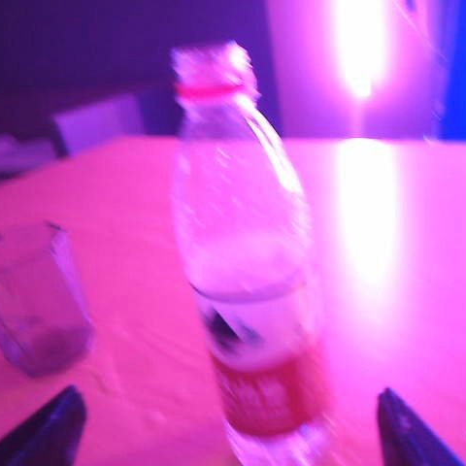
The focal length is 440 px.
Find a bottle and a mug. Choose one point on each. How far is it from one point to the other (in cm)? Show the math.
Bottle: pixel (249, 292), depth ≈ 20.0 cm
Mug: pixel (30, 311), depth ≈ 33.6 cm
Difference across the image ≈ 17.6 cm
Depth difference = 33.6 - 20.0 = 13.6 cm
Total distance = √(difference across the image² + depth difference²) = √(17.6² + 13.6²) = 22.2 cm
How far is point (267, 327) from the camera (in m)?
0.21
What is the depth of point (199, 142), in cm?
18.4
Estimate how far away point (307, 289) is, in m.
0.21
